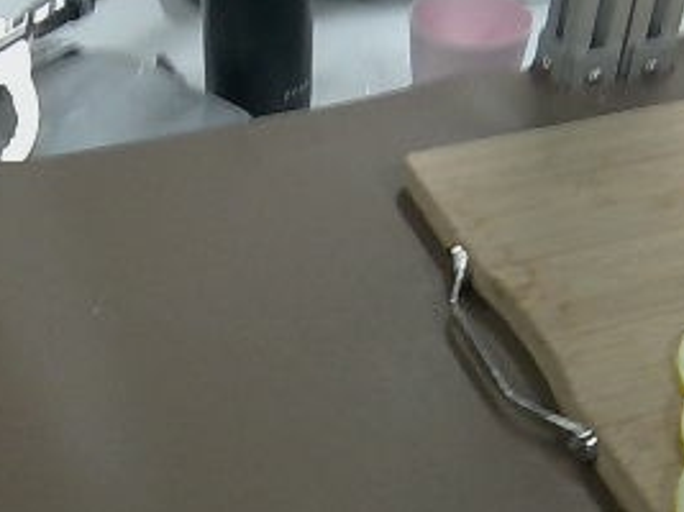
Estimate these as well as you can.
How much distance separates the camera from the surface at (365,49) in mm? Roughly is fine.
approx. 847 millimetres
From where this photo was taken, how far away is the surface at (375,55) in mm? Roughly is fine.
approx. 842 millimetres
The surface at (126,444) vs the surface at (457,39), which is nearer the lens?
the surface at (126,444)
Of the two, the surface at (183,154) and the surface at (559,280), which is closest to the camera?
the surface at (559,280)
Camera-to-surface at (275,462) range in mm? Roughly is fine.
approx. 446 millimetres
